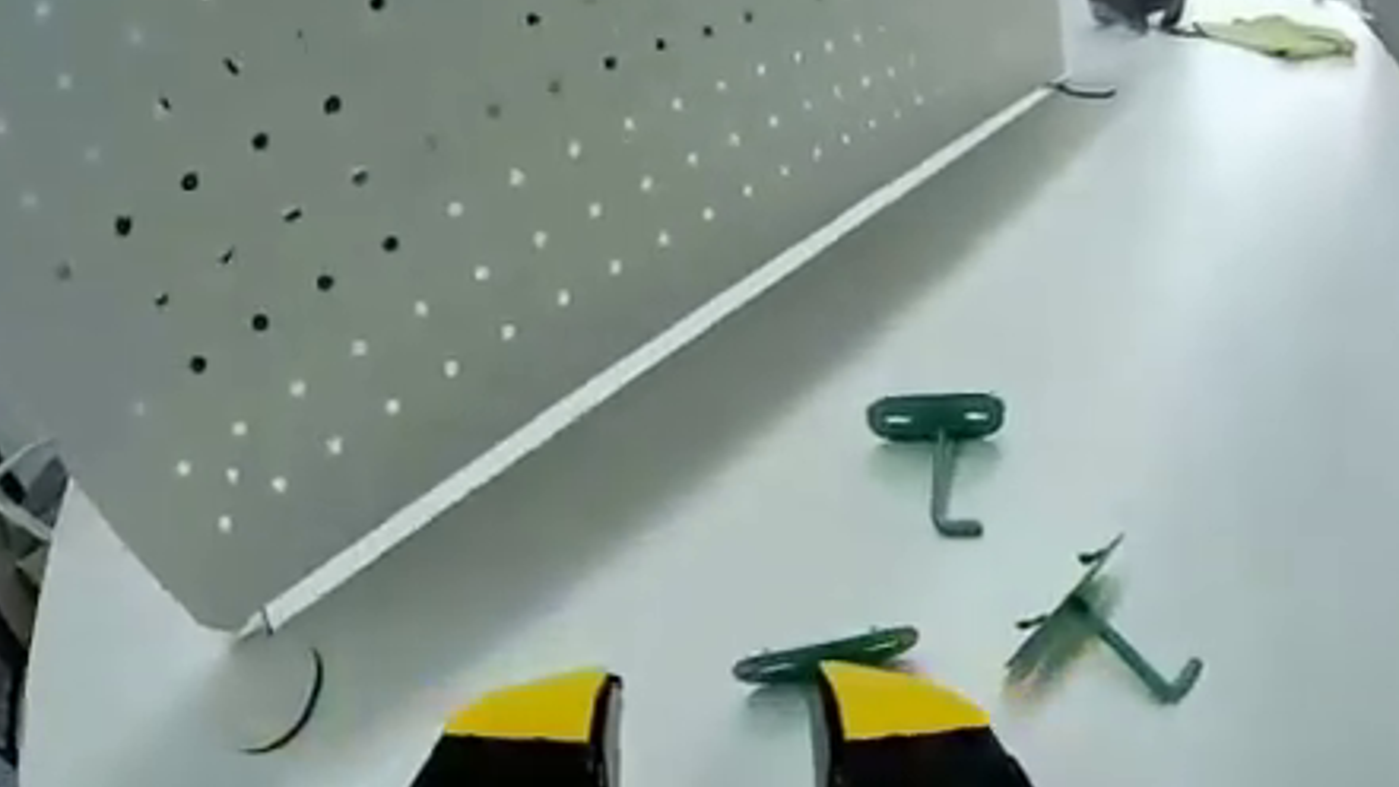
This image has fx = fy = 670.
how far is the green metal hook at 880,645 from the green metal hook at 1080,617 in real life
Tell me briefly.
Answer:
5.5 centimetres
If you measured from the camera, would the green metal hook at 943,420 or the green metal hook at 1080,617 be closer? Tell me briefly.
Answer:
Should be the green metal hook at 1080,617.
